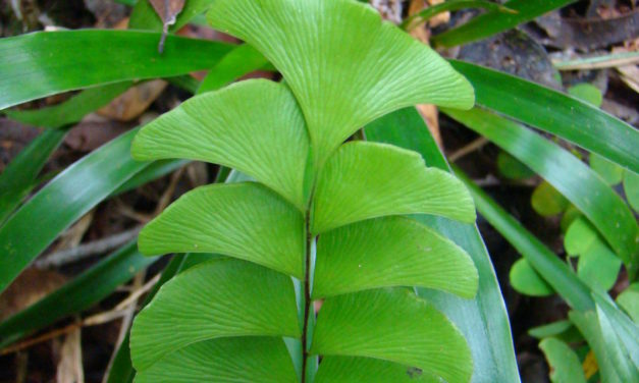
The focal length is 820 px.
**Question:** the spot at x=96, y=40 further from lens than the spot at x=555, y=36
Return a boolean.
**Answer:** False

**Question:** Of the spot at x=369, y=48 and the dry brown leaf at x=134, y=101, which sits deeper in the scene? Reply in plain English.
**Answer:** The dry brown leaf at x=134, y=101, by depth.

**Question:** Tell me how far into the scene the twig at x=88, y=250 sits, measured from the camera. [cm] Reply in plain English.
**Answer:** It's about 14.9 cm away.

**Question:** What distance separates the spot at x=369, y=56 from the camera? [cm] Reply in plain English.
**Answer:** Somewhere near 8.3 cm.

**Question:** Estimate the true distance between the twig at x=88, y=250 and the dry brown leaf at x=134, y=101. [cm] Reply in plain English.
**Answer:** It comes to 2.9 cm.

**Question:** How far apart are the spot at x=369, y=56 and the spot at x=96, y=40 in real space, point to point? [cm] Reply in plain English.
**Answer:** That's roughly 5.2 cm.

